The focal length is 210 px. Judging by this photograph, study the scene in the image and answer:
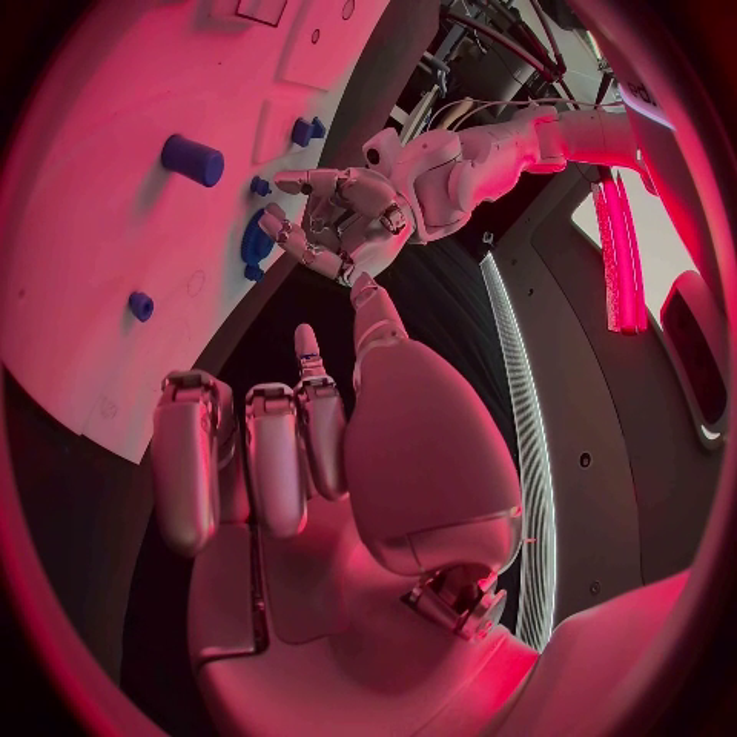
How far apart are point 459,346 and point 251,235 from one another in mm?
1557

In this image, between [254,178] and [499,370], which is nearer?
[254,178]

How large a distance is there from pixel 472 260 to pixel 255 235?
3237 millimetres

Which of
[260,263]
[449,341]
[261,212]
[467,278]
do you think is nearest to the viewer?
[261,212]

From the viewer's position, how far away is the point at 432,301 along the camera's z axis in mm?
1494

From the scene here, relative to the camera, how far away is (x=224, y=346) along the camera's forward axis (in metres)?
0.280

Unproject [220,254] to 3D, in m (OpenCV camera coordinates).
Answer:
(-0.145, -0.093, 0.169)

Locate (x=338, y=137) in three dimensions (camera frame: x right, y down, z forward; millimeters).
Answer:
(-45, -341, 291)

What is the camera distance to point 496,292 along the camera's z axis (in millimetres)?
2360

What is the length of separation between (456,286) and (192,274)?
2149mm

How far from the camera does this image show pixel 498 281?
2.357 metres

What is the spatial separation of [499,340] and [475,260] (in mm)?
1275

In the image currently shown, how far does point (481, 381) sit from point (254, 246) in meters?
1.689

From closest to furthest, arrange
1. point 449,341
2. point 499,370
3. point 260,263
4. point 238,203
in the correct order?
1. point 238,203
2. point 260,263
3. point 449,341
4. point 499,370

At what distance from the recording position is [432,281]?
1.617 metres

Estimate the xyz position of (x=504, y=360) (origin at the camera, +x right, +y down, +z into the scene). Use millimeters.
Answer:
(1568, -67, 1976)

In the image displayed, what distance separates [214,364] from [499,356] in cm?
236.8

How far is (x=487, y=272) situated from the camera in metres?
2.622

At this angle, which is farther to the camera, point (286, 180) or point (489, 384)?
point (489, 384)

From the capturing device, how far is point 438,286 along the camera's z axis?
1645mm

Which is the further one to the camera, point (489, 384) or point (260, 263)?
point (489, 384)

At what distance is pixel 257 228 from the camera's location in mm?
198

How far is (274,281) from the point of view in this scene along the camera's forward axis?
0.386 m
